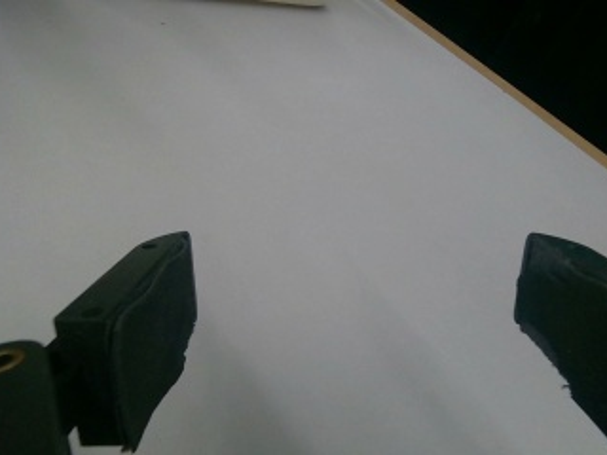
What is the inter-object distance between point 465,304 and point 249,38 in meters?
0.243

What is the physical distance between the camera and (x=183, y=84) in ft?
0.794

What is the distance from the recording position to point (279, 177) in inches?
8.38

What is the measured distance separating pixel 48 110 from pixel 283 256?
13.0 centimetres

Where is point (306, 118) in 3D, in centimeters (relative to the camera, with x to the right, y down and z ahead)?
(0.2, -6.8, 25.8)

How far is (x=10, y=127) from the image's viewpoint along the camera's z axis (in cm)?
18.1

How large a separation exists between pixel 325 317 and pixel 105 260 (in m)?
0.085

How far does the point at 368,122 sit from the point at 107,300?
0.784ft

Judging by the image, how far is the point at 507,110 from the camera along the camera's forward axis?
0.376m

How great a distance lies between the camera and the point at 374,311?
0.173 metres

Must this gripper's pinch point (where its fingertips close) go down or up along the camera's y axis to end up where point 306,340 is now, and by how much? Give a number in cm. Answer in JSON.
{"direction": "down", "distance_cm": 3.6}

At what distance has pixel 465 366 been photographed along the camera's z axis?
168mm

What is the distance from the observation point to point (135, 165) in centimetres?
18.8

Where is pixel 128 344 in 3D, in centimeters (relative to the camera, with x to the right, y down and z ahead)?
(-2.8, 1.9, 6.7)

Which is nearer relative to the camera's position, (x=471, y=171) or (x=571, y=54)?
(x=471, y=171)

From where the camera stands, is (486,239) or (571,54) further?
(571,54)

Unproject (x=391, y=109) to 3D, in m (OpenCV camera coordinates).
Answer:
(0.066, -0.088, 0.304)

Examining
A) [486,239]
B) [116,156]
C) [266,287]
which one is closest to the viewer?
[266,287]

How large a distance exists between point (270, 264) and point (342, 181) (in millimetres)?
75

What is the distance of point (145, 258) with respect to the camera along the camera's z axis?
8.4cm

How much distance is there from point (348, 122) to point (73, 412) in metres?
0.237

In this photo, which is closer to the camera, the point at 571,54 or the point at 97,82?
the point at 97,82

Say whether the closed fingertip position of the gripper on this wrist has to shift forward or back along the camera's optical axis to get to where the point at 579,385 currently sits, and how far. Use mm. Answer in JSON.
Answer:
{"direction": "back", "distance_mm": 38}

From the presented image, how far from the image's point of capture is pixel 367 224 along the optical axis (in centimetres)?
20.9

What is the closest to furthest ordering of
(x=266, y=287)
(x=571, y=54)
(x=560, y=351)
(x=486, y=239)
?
(x=560, y=351), (x=266, y=287), (x=486, y=239), (x=571, y=54)

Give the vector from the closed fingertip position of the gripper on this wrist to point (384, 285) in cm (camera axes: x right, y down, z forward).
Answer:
(2.3, 2.0, 7.3)

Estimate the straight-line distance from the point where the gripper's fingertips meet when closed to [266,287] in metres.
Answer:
0.063
